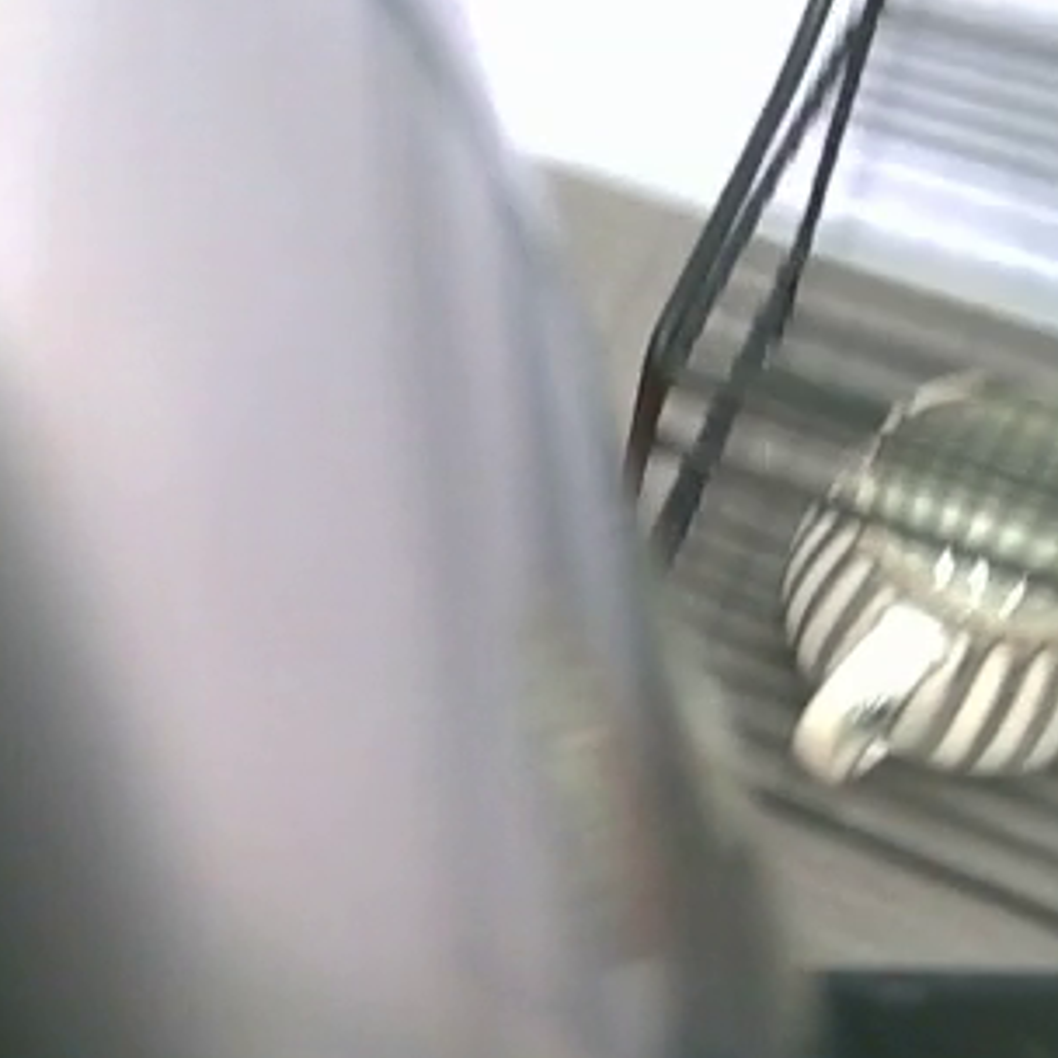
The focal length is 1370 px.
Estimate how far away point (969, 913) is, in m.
0.38
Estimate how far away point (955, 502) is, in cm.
36.5
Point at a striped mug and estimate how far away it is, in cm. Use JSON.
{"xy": [993, 572], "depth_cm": 34.5}
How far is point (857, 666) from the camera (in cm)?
33.3
